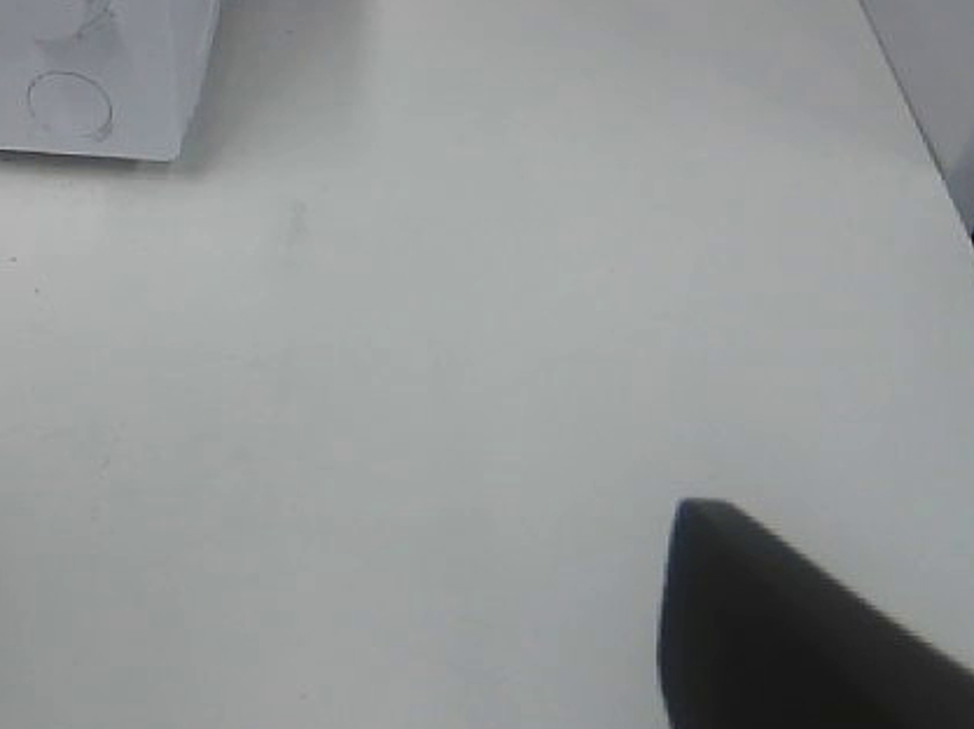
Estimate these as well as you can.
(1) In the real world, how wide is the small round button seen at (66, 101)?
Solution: about 0.03 m
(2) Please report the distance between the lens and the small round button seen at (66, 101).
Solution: about 0.49 m
